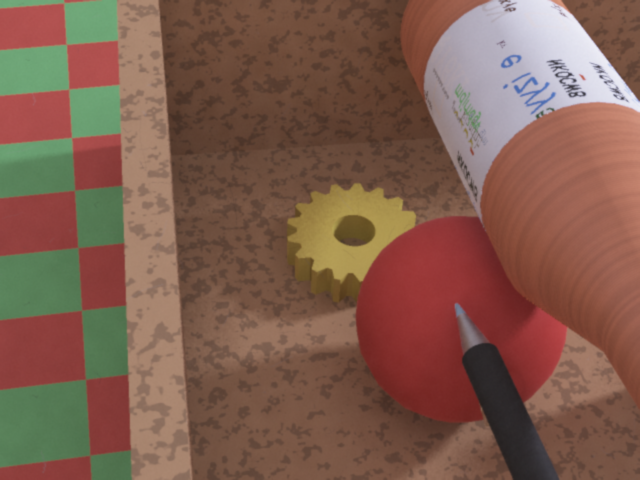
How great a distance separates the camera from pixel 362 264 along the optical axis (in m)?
0.456

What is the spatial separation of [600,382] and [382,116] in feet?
0.482

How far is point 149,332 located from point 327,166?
0.222 m

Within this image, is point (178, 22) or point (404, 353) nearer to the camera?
point (404, 353)

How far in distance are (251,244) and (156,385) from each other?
7.62 inches

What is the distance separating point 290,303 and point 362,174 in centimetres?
7.6

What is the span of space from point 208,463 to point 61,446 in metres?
0.052

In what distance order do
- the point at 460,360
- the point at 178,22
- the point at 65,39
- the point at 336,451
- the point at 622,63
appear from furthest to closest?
the point at 65,39
the point at 622,63
the point at 178,22
the point at 336,451
the point at 460,360

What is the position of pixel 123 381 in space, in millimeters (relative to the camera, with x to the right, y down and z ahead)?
(-70, 51, 436)

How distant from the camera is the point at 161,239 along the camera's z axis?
0.321 m

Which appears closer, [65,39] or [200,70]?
[200,70]

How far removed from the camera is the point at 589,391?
43.6 cm

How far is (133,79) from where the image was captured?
365mm

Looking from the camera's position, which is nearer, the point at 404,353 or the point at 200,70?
the point at 404,353

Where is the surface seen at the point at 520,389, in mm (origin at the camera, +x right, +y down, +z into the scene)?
(64, 48, 392)

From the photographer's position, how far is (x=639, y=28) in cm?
49.5

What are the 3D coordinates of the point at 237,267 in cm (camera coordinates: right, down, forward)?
(-3.2, 1.1, 47.1)

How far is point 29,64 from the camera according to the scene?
1.820 ft

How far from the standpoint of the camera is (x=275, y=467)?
0.410m

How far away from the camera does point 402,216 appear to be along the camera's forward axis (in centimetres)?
47.4

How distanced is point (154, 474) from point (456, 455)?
0.167 m

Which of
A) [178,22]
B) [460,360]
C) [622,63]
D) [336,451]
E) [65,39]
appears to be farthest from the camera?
[65,39]

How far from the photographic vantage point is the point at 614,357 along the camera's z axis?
0.307 meters
